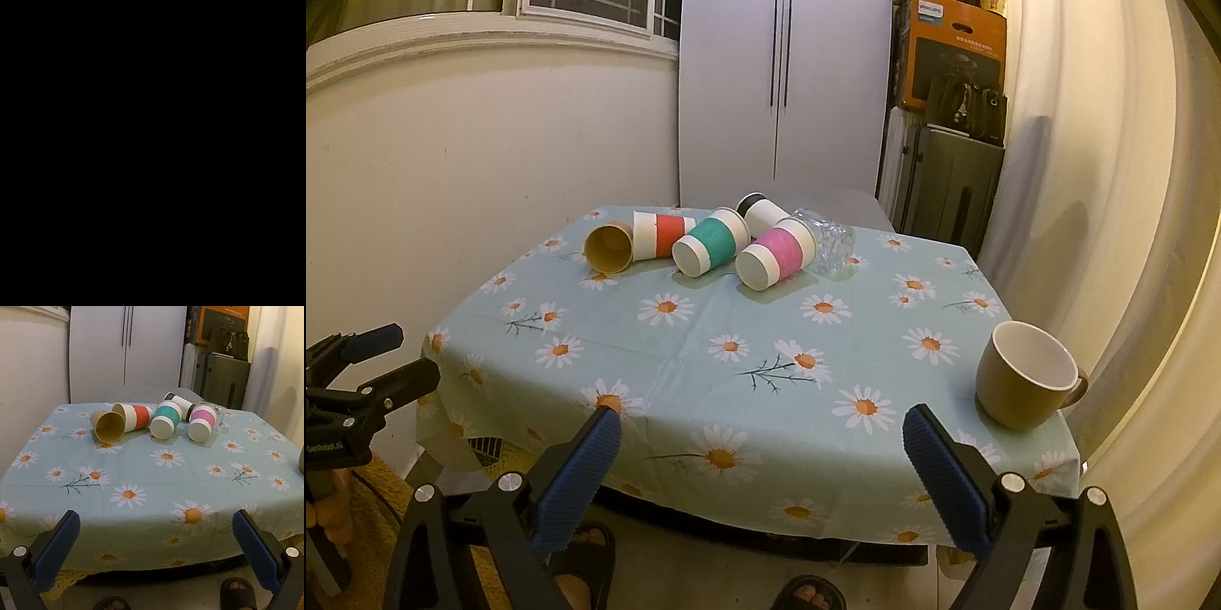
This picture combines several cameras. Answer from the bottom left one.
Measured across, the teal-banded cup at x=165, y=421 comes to 5.9 centimetres.
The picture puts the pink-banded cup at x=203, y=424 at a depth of 42.7 centimetres.
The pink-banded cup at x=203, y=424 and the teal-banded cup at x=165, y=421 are 8.8 centimetres apart.
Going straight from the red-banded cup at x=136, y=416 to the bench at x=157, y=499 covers 22.7 centimetres.
